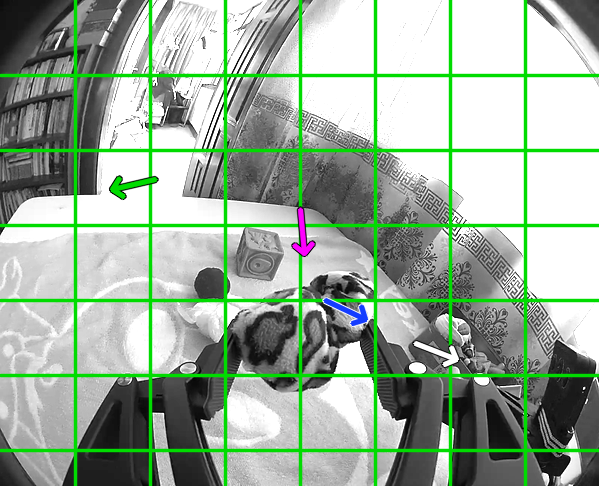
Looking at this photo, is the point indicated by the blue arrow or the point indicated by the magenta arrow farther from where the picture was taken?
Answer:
point indicated by the magenta arrow
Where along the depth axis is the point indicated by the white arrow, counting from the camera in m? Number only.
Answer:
0.267
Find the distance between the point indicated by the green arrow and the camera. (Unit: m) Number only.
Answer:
1.354
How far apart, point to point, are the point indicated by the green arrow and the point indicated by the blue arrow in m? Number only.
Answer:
2.149
